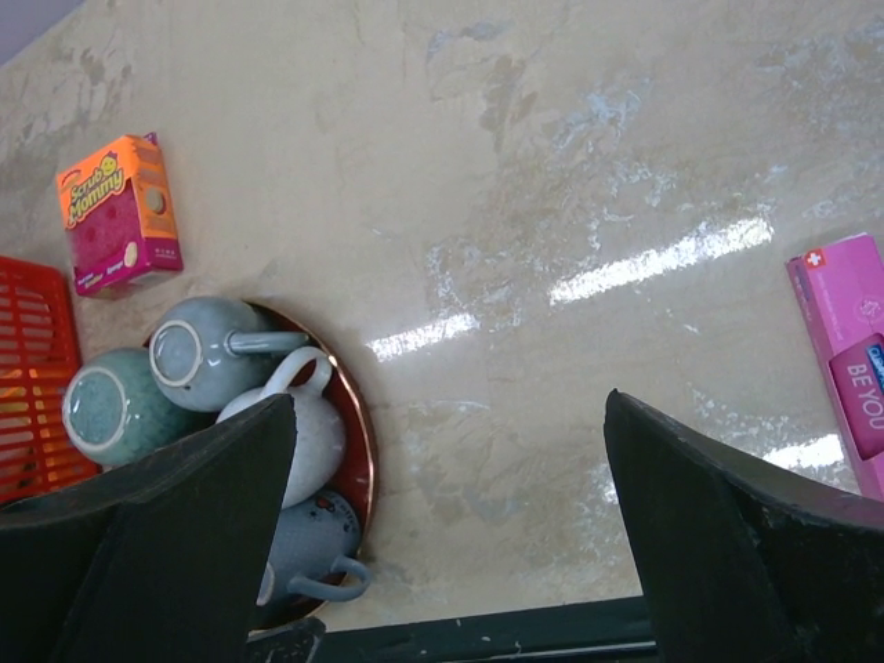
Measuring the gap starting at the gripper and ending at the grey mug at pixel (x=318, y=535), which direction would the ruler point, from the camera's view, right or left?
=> Left
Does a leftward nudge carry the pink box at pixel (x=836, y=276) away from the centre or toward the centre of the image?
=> Toward the centre
